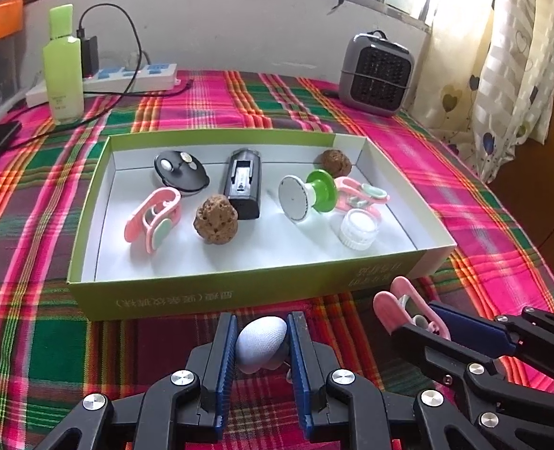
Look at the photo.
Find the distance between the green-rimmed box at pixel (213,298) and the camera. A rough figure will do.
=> Its depth is about 14 centimeters.
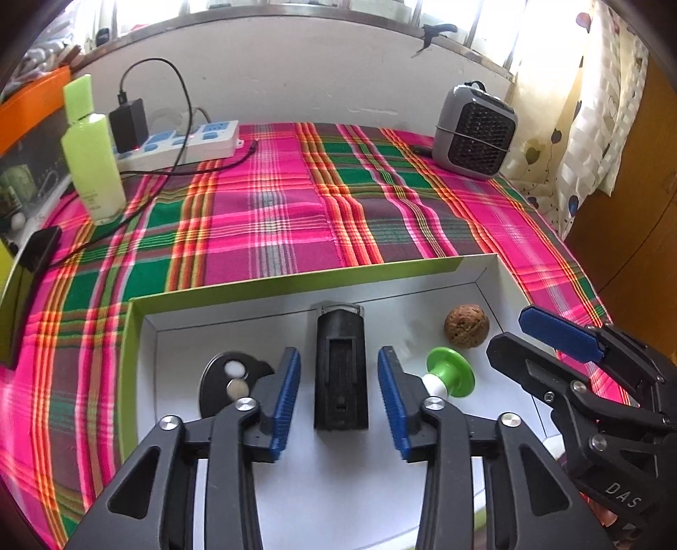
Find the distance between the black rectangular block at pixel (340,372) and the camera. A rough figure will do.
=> Its depth is about 12 centimeters.
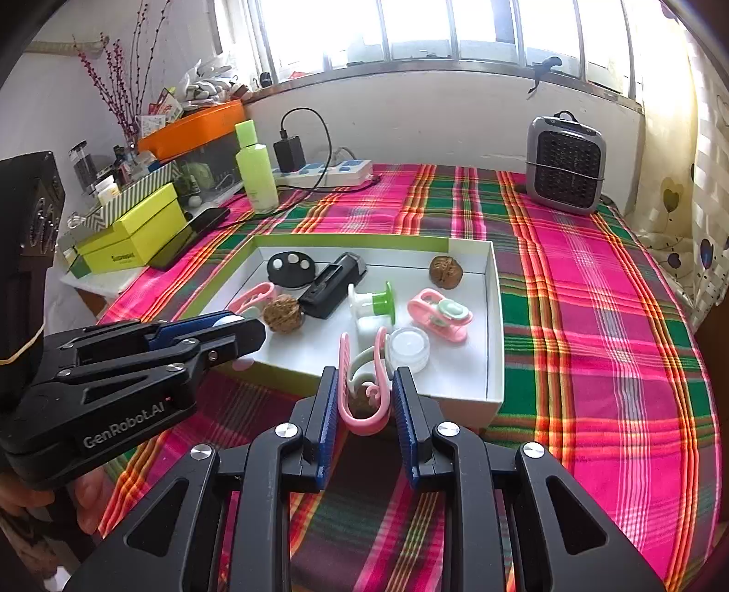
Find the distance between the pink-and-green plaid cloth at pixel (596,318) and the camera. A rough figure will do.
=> Its depth is about 18 centimeters.
